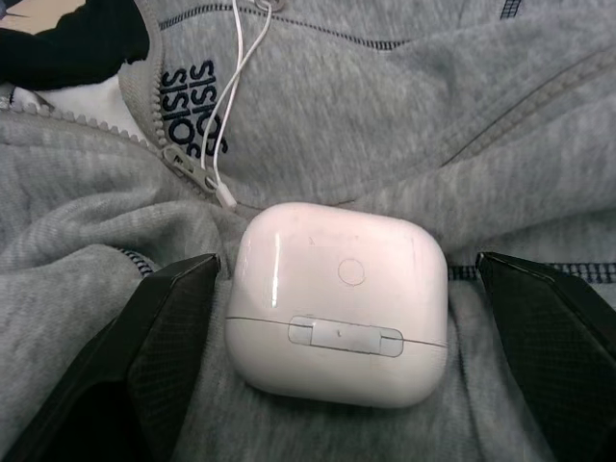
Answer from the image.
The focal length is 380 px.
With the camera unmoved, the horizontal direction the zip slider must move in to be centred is right.
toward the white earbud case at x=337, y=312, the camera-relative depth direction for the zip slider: closer
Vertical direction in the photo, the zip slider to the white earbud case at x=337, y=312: down.
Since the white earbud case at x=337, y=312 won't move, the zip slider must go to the right in the image to meet it.
